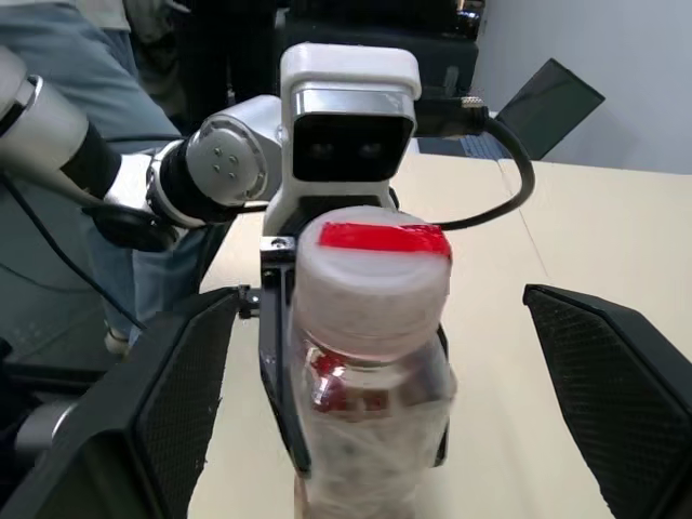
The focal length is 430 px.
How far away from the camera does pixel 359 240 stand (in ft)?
0.33

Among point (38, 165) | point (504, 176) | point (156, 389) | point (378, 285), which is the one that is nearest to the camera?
point (156, 389)

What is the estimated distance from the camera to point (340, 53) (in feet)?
0.46

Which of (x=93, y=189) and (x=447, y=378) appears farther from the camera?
(x=93, y=189)

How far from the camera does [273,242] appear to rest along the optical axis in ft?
0.57

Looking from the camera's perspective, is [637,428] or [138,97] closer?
[637,428]

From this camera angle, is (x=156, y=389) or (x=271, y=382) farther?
(x=271, y=382)

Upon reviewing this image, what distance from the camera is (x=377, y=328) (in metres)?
0.09

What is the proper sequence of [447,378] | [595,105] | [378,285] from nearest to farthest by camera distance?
[378,285], [447,378], [595,105]

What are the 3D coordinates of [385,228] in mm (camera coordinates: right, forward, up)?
(11, 105, 8)

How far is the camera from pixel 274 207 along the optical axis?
0.586 feet

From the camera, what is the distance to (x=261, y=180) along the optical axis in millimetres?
259

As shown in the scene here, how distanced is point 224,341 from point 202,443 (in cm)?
2.2

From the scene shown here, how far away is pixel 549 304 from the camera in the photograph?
9.4 centimetres

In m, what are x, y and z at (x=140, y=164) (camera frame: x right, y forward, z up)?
(-0.156, 0.327, 0.074)

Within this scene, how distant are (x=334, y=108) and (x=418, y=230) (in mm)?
51

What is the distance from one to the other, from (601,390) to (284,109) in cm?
11.7

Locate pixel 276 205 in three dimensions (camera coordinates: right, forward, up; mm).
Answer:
(-27, 178, 23)

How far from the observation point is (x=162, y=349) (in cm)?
6.9

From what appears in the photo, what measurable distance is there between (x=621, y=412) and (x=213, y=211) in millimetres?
278

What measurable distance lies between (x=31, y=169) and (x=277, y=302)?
0.802 ft

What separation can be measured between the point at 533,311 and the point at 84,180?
1.061ft

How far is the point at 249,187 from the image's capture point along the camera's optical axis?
26.5cm
